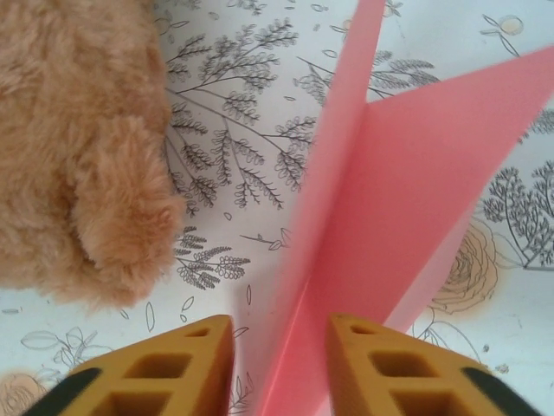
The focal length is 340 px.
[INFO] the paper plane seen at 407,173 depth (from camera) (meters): 0.140
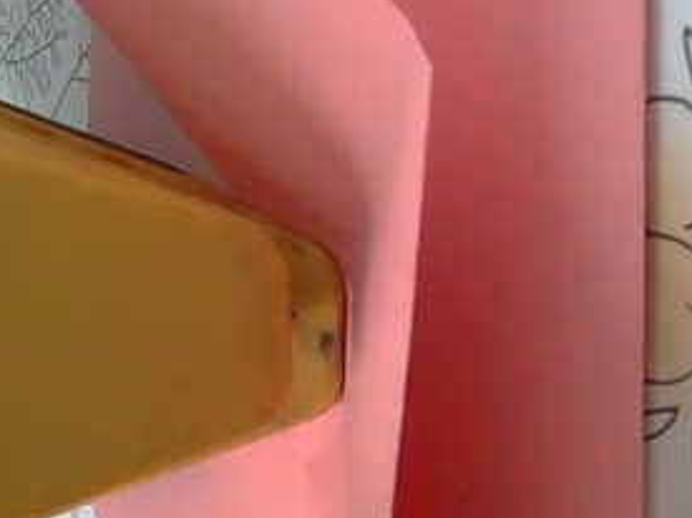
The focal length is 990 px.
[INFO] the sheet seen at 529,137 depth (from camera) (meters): 0.076
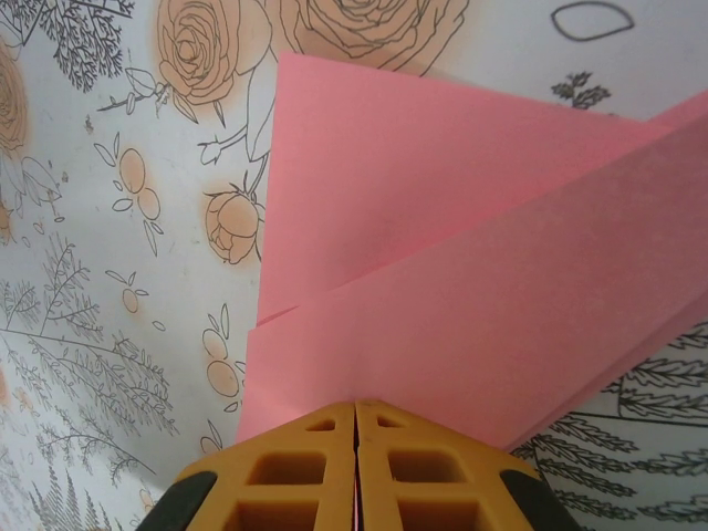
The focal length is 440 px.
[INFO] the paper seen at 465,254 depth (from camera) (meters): 0.070
